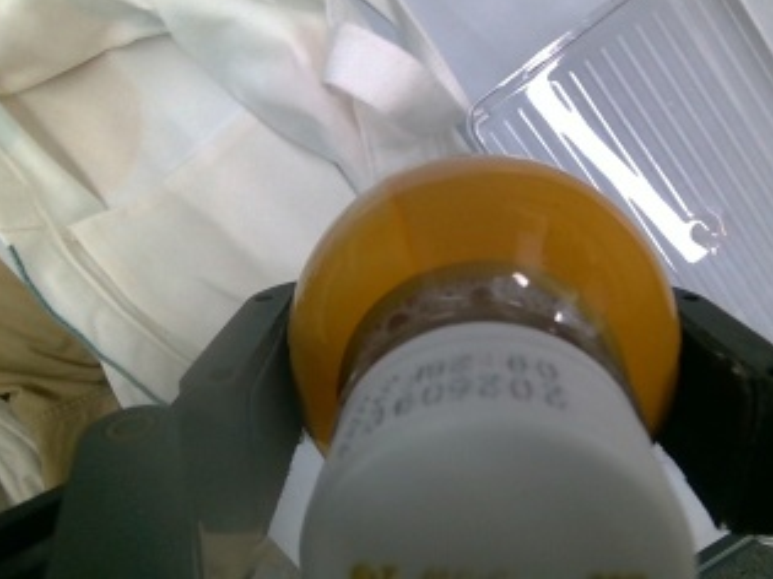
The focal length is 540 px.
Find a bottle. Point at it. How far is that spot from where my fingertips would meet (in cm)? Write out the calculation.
Where the fingertips would meet: pixel (463, 315), depth ≈ 11.2 cm
Bottle: pixel (484, 322), depth ≈ 6.7 cm
Forward = object depth − fingertip depth = 6.7 − 11.2 = -4.5 cm
Right of the fingertips ≈ -0.1 cm
Down from the fingertips ≈ -0.2 cm
Total distance = √(forward² + right² + down²) = √((-4.5)² + (-0.1)² + (-0.2)²) = 4.5 cm
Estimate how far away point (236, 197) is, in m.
0.322
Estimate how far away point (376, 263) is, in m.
0.077
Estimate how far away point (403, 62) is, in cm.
19.2
